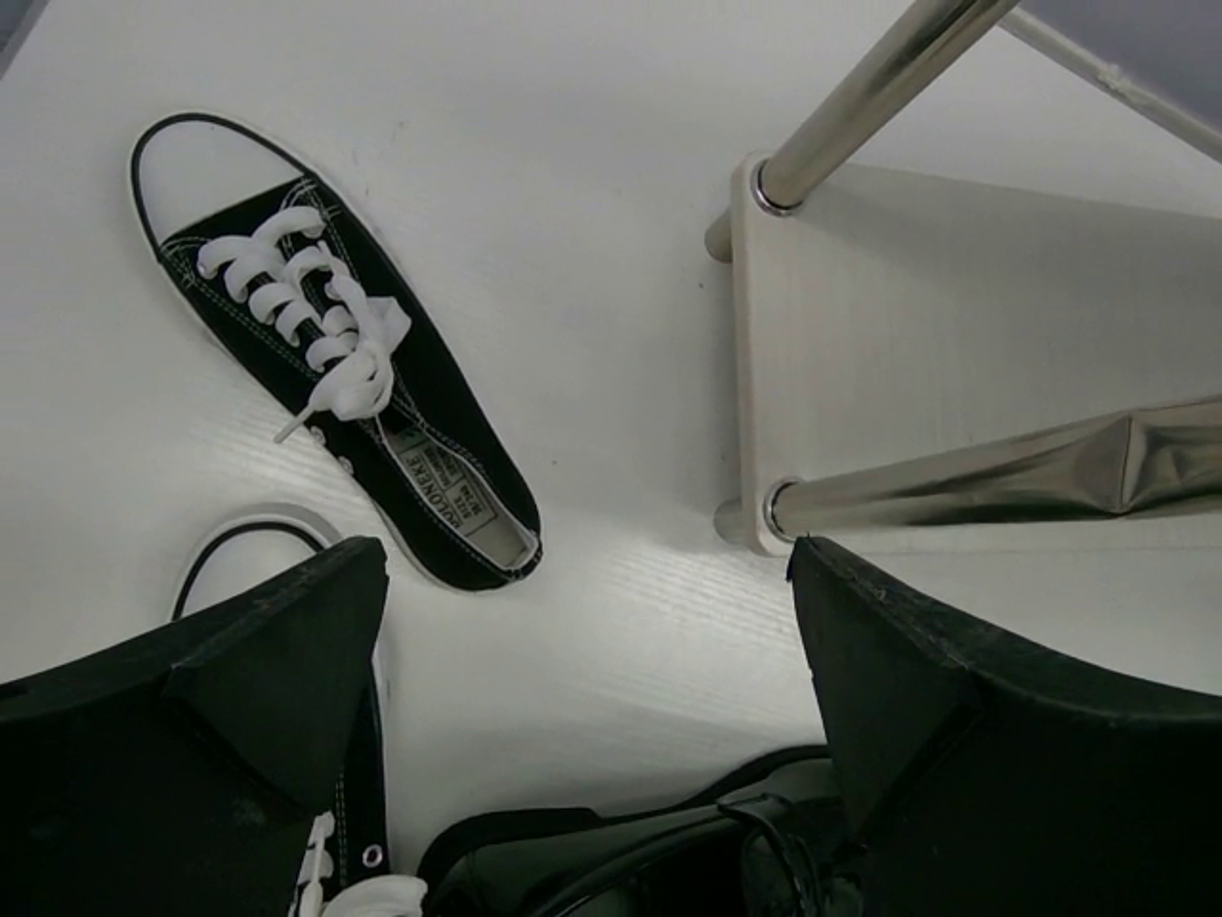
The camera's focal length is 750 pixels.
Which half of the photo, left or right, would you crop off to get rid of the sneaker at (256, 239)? left
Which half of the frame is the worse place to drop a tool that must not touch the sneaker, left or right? left
